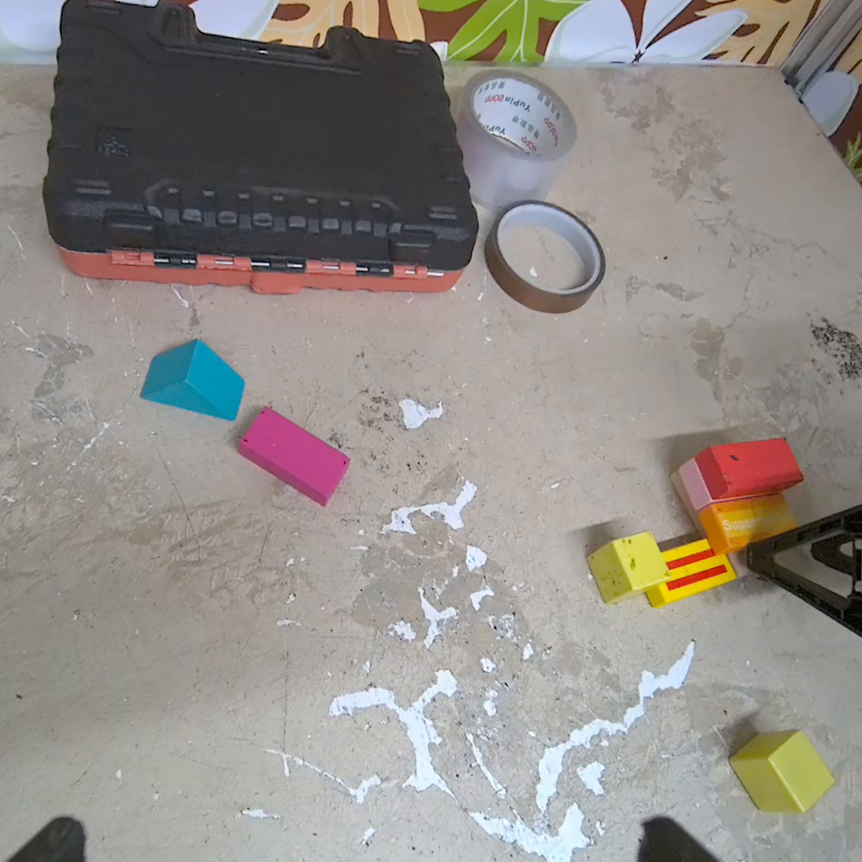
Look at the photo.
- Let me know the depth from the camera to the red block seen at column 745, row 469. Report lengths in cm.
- The camera is 37.5 cm from the red block seen at column 745, row 469.
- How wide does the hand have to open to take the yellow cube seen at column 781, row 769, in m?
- My estimate is 0.042 m.
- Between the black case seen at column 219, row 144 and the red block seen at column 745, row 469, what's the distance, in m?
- About 0.376 m apart.
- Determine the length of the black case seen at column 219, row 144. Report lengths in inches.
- About 10.1 in.
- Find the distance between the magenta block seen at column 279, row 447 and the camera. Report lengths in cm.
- Its depth is about 35.4 cm.
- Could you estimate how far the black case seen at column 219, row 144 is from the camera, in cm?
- Approximately 37.4 cm.
